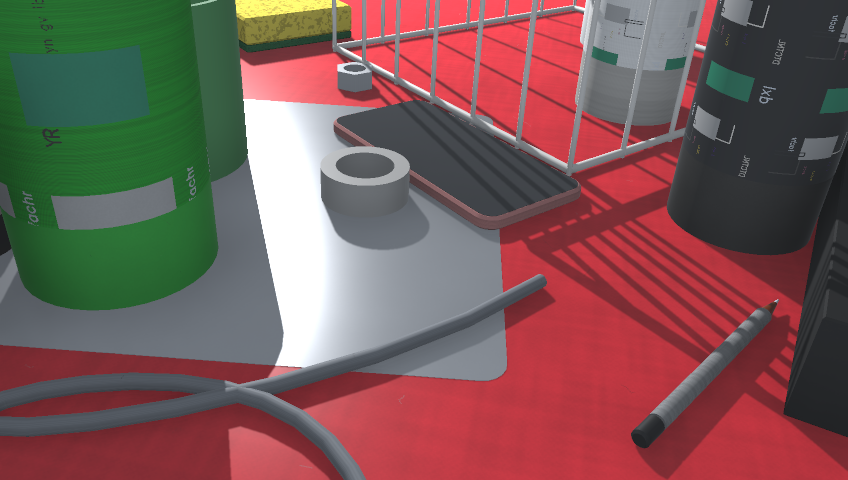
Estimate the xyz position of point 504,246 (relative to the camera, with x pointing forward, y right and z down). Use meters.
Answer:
(0.376, 0.041, 0.003)

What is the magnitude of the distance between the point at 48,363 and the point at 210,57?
178mm

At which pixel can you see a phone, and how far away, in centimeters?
[461, 163], 43.7 centimeters

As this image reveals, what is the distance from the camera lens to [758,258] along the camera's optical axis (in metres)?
0.378

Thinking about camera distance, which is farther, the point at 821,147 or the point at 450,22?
the point at 450,22

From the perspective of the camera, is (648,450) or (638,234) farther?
(638,234)

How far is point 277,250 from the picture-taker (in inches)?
14.26

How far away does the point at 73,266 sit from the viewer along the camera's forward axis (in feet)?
0.997

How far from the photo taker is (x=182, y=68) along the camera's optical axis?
11.60 inches

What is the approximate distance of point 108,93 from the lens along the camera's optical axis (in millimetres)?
272

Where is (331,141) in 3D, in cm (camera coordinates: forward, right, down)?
(47.4, -5.9, -6.3)

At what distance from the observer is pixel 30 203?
0.290m

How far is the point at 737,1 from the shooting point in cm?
34.0

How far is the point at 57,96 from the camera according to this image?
266 millimetres

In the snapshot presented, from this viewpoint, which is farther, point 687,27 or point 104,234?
point 687,27

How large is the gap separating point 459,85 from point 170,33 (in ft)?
1.049

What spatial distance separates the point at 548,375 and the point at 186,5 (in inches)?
8.04

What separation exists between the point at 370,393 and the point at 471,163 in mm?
193

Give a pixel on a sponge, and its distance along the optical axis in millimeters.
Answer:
(289, 23), 625 millimeters
